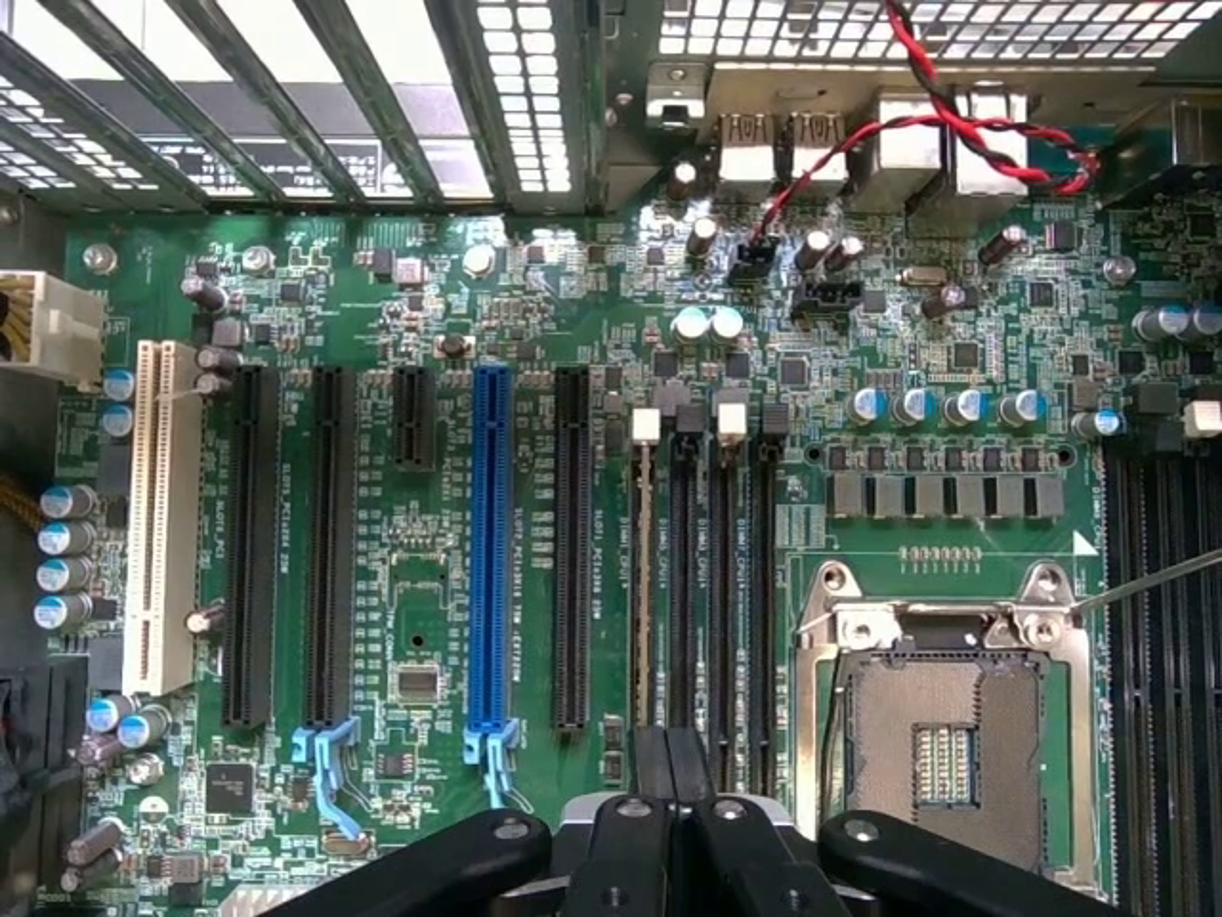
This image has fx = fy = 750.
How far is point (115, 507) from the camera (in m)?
0.193
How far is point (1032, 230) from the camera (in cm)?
20.2
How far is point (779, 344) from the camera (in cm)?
19.9
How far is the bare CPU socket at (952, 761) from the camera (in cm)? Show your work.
Actual span ≈ 5.0 cm
Opposite edges: (846, 761), (1039, 761)
Span in the image = 1039 - 846 = 193 px
Depth = focal length · actual span / span in the image = 750 · 5.0 / 193 = 19.4 cm
